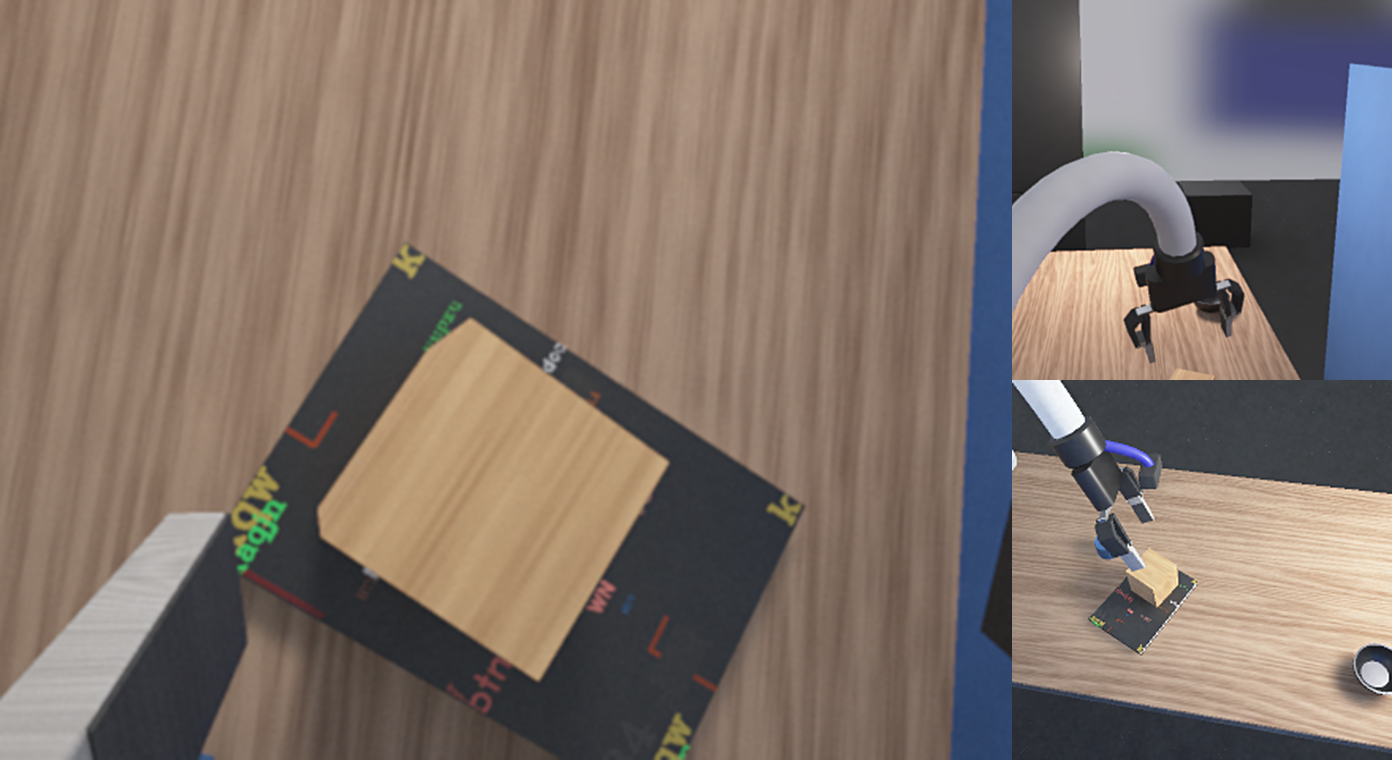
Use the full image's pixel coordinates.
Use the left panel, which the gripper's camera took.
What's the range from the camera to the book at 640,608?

240 millimetres

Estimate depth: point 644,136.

267 millimetres

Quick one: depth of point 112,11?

216 millimetres

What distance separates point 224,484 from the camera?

215 millimetres

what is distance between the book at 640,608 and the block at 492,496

102 millimetres

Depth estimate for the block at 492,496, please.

166 millimetres

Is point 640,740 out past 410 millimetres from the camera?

no

